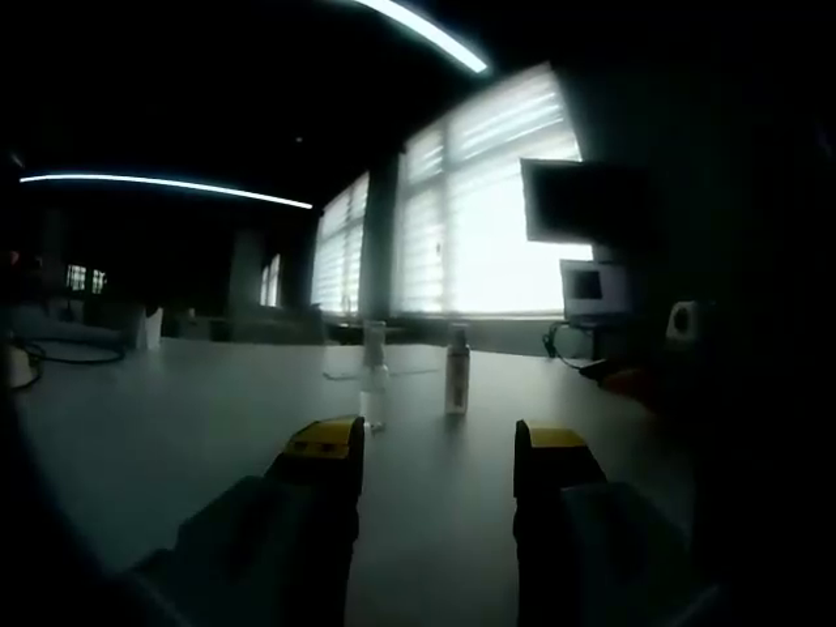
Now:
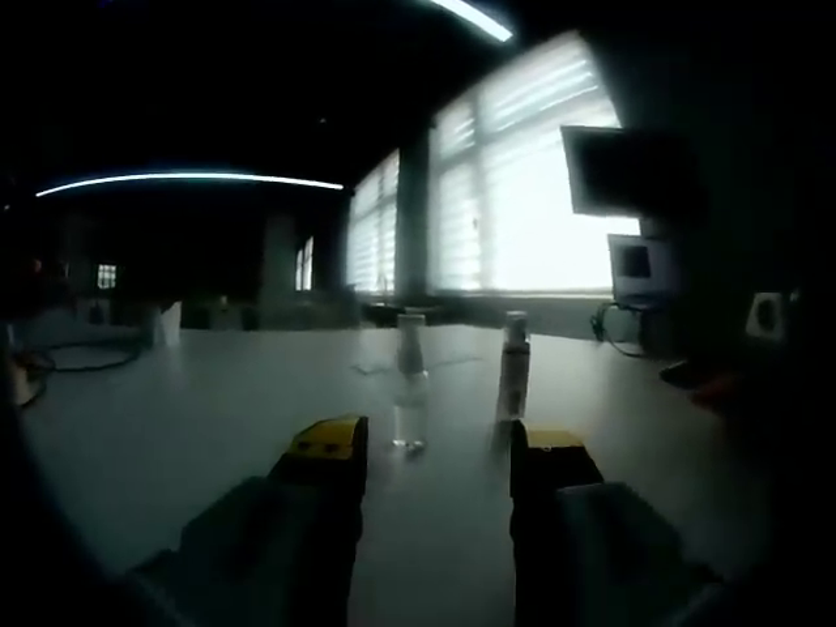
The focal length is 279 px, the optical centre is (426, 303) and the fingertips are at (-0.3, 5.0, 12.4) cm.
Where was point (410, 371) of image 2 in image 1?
[373, 363]
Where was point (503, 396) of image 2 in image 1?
[449, 393]
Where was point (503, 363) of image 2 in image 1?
[448, 365]
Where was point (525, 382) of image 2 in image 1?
[467, 379]
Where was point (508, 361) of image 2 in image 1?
[453, 362]
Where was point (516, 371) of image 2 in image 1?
[459, 370]
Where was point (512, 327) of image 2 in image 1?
[457, 335]
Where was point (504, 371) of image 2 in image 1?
[449, 371]
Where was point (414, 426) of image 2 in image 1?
[378, 413]
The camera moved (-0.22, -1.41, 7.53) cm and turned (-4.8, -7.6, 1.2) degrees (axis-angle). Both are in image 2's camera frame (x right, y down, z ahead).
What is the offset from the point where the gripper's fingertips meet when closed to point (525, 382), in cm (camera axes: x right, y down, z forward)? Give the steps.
In image 1: (467, 379)
Lens distortion: too large to triangulate
Estimated depth: about 26.8 cm
Right of the camera: about 10.2 cm
Down from the camera: about 8.2 cm
From the fingertips = (right, down, depth) - fingertips = (10.2, 8.2, 26.8) - (-0.3, 5.0, 12.4) = (10.5, 3.2, 14.4) cm
Between the fingers? no
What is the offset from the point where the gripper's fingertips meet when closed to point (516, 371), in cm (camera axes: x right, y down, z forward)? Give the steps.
In image 1: (459, 370)
Lens distortion: too large to triangulate
Estimated depth: about 26.6 cm
Right of the camera: about 9.1 cm
Down from the camera: about 6.9 cm
From the fingertips = (right, down, depth) - fingertips = (9.1, 6.9, 26.6) - (-0.3, 5.0, 12.4) = (9.4, 1.9, 14.2) cm
Between the fingers? no
